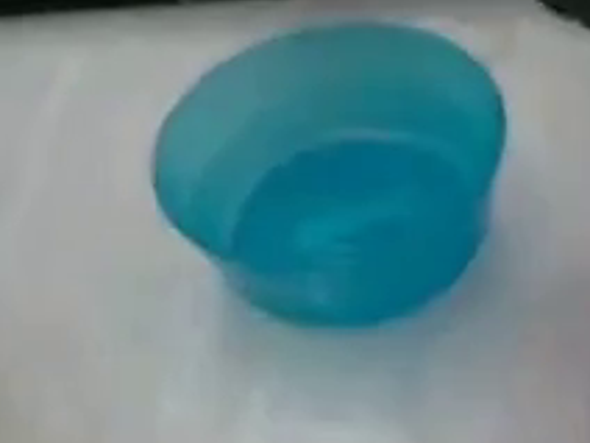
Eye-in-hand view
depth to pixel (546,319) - 32 centimeters.
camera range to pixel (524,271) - 34 centimeters.
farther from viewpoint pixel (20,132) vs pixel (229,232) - Pixel (20,132).
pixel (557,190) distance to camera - 36 centimeters.
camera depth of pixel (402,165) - 36 centimeters.
